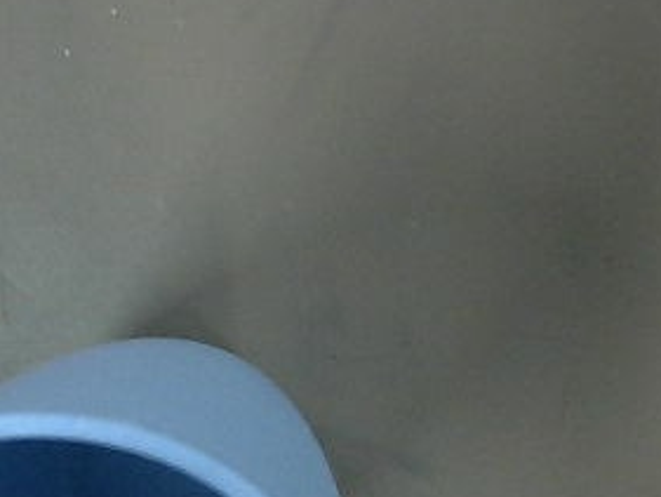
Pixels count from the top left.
Input: which of pixel (165, 385) and pixel (650, 175) does the camera see from farther away
Output: Pixel (650, 175).
